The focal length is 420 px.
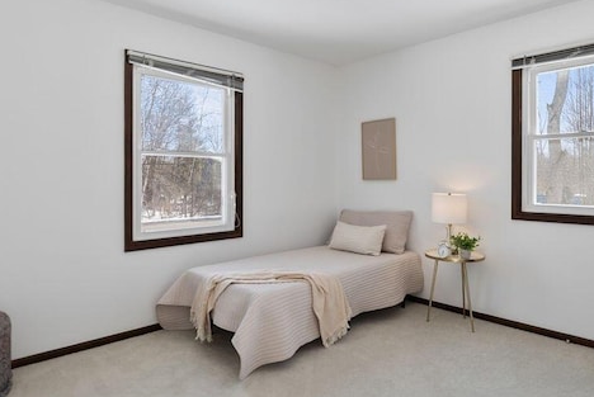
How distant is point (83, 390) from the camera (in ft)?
8.18

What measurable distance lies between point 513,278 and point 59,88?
12.3ft

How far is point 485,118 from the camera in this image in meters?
3.54

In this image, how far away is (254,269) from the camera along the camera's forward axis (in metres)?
3.36

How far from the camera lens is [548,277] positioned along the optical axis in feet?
10.5

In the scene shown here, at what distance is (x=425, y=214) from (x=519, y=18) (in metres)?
1.86

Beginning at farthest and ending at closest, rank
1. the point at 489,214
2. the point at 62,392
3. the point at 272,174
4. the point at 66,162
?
the point at 272,174 → the point at 489,214 → the point at 66,162 → the point at 62,392

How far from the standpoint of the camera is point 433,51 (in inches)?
153

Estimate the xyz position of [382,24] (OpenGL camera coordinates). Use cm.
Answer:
(73, 149, -352)

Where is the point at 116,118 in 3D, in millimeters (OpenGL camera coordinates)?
(-1368, 609, -3221)

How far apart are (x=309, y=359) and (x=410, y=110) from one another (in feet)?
8.43

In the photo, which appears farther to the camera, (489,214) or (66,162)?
(489,214)

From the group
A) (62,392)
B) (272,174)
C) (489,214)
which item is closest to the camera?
(62,392)

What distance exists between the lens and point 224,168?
155 inches

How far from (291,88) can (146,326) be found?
2.67 m

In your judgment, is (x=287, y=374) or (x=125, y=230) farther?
(x=125, y=230)

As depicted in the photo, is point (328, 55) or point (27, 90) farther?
point (328, 55)

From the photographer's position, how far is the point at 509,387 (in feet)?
7.94

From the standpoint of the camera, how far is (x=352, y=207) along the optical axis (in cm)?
476

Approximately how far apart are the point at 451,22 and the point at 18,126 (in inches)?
132

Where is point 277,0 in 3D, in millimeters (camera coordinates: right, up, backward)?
(-142, 1458, -3060)

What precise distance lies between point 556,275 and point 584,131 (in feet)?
3.65

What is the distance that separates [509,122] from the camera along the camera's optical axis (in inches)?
133
